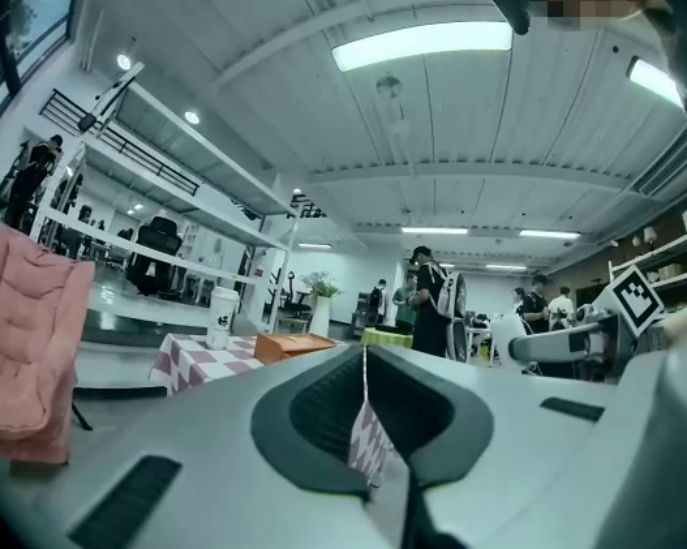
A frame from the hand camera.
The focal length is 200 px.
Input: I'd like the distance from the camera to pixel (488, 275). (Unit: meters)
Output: ~4.898 meters
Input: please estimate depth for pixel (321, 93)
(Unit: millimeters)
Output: ~1496 millimeters
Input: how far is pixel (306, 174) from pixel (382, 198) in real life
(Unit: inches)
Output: ~55.2 inches
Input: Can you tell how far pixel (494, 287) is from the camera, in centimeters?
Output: ~478.3 centimeters
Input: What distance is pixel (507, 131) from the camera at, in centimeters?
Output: ~133.3 centimeters
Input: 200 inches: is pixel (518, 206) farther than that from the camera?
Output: No
